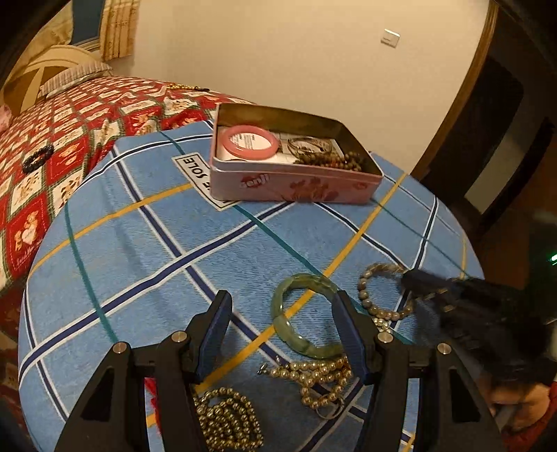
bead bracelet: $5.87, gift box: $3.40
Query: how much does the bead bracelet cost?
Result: the bead bracelet costs $5.87.
Query: Compared with point (284,286), is the open pink tin at (292,184) farther from the camera?
Result: Yes
Query: How far back from the lens is point (441,111) in cm?
Result: 72.5 centimetres
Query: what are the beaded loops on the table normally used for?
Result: wearing as jewelry
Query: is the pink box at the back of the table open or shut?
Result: open
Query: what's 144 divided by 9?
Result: 144 divided by 9 is 16.
Query: Tell me how far into the scene the blue plaid cloth at (146,250) sits, measured from the camera. (Unit: cm)
Result: 14.5 centimetres
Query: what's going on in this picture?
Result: dark gripper fingers reach over a table with a blue striped cloth, where bracelets and other jewelry lie around near a pink box.
